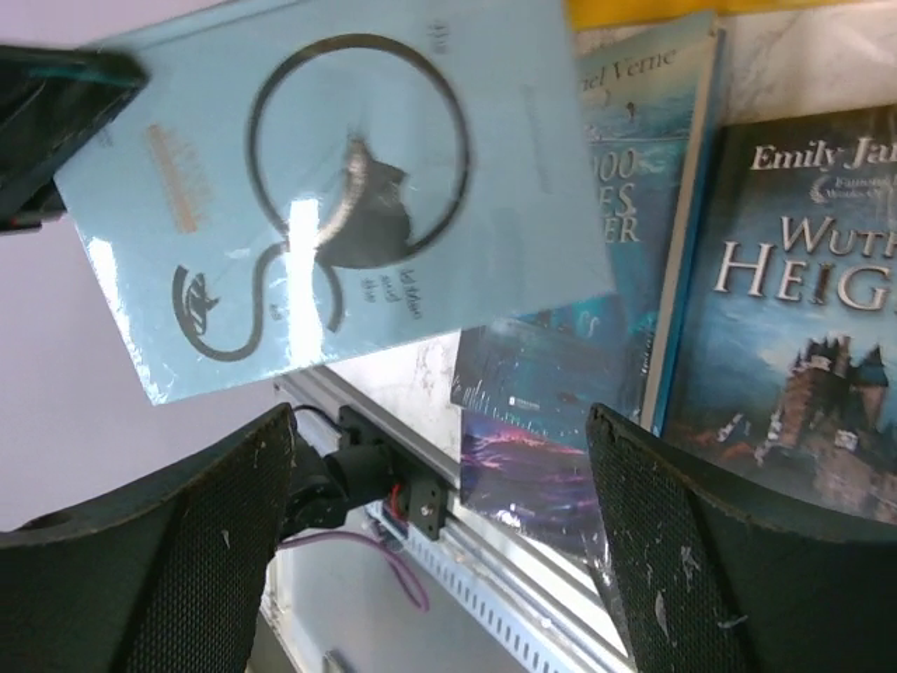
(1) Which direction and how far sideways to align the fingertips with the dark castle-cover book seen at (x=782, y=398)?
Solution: 5.7 inches to the right
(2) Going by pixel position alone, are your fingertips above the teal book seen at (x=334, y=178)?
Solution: no
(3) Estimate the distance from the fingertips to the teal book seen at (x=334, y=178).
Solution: about 4.9 inches
